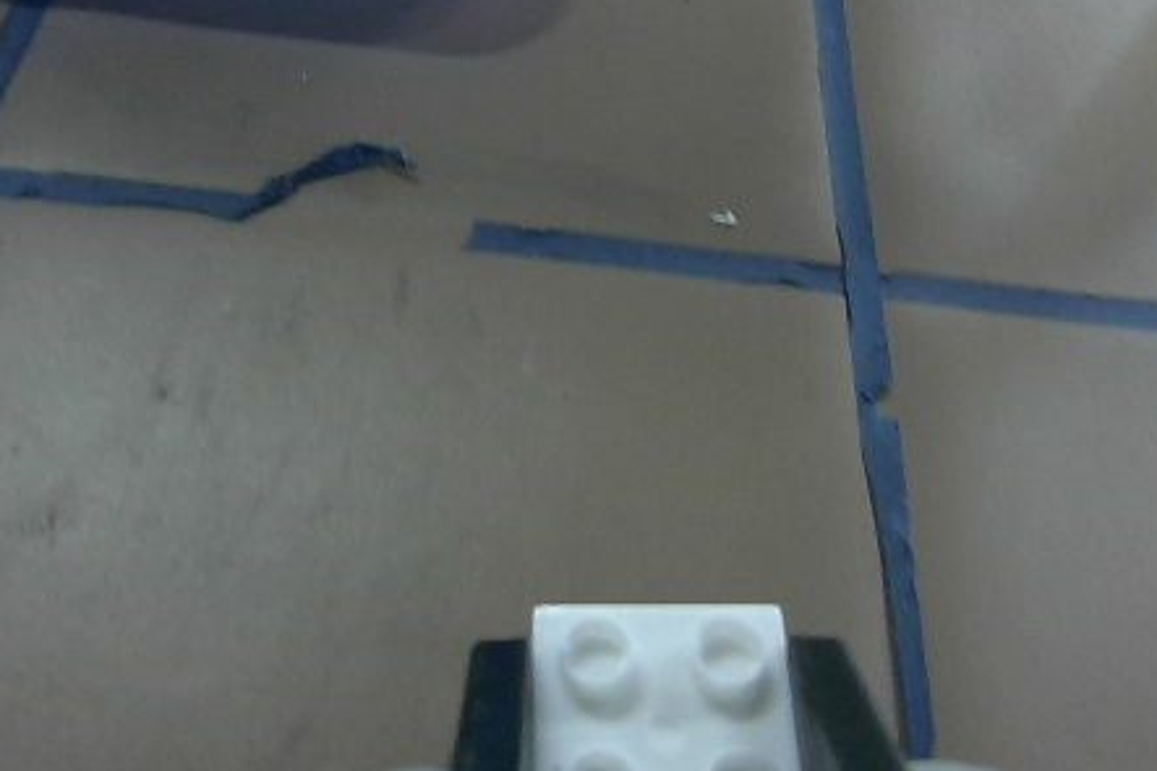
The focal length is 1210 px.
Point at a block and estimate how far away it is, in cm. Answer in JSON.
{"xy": [659, 764], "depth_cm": 13.5}
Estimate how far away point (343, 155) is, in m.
0.328
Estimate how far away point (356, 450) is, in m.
0.276
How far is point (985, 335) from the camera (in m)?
0.315
